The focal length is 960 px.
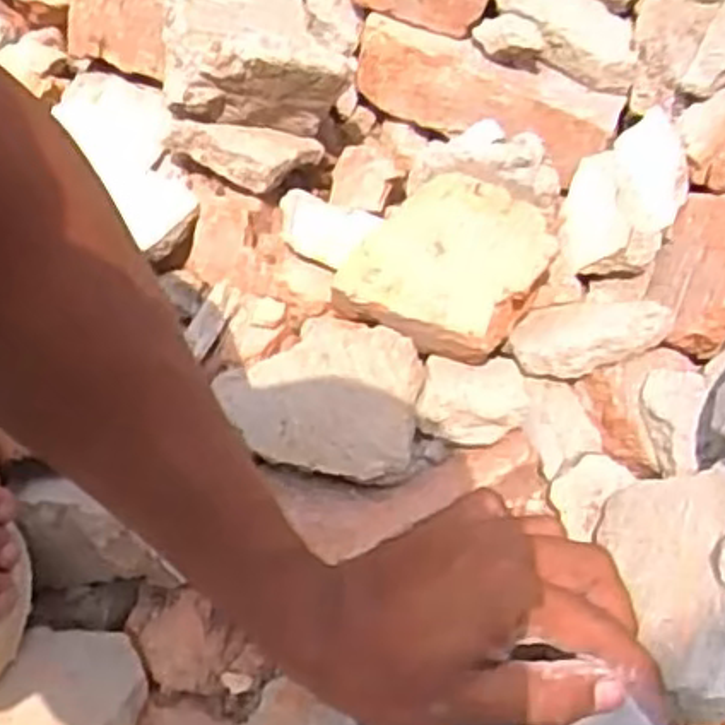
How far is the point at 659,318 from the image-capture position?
47.1 centimetres

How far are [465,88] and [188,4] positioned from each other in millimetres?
152

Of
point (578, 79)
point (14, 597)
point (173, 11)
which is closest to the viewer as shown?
point (14, 597)

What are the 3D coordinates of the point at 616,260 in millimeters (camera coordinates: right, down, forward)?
(130, -52, 491)

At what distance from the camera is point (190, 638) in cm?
45.0

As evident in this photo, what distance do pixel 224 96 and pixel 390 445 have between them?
193 millimetres

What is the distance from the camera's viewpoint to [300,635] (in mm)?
348

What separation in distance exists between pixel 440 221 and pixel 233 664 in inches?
9.11

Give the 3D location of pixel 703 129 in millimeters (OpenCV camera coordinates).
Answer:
(180, -123, 504)

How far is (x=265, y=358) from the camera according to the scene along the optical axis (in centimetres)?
48.7

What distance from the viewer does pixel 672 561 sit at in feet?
1.335

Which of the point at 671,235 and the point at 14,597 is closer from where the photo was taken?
the point at 14,597

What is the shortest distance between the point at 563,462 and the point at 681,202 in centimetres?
15.3

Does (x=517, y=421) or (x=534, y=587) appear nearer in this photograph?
(x=534, y=587)

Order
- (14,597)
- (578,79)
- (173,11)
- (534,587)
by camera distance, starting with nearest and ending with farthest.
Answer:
(534,587), (14,597), (173,11), (578,79)

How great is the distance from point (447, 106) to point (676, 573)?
273 mm

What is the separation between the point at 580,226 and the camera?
503 mm

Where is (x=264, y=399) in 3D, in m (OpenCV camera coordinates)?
(-0.048, 0.018, 0.470)

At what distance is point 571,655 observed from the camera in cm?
35.4

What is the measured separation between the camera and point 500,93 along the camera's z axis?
0.511m

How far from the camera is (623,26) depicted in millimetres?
541

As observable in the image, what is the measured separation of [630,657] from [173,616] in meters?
0.212

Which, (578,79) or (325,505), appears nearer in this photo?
(325,505)
